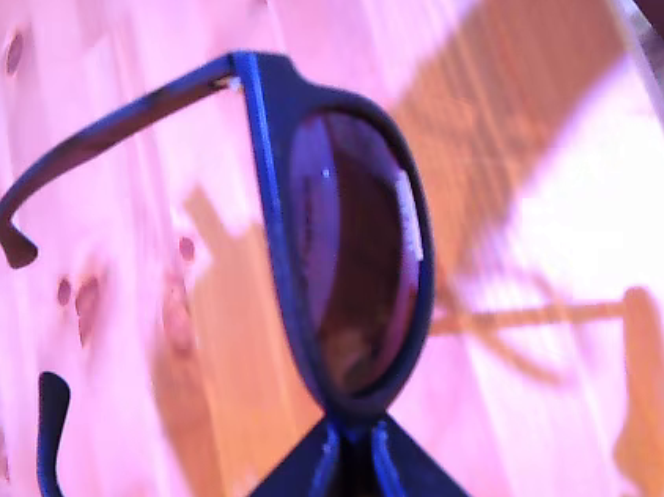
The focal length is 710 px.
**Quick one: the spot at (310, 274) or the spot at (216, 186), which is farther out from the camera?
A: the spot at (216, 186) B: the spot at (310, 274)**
A

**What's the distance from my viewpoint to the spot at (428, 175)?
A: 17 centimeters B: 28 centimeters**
B

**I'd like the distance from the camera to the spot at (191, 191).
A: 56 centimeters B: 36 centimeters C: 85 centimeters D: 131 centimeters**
B

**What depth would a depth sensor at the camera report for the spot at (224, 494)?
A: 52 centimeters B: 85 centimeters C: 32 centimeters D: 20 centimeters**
C

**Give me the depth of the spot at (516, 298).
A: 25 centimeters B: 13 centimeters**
A

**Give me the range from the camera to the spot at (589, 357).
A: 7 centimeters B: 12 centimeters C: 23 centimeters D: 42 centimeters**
C

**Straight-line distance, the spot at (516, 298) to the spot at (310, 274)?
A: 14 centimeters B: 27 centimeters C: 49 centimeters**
A

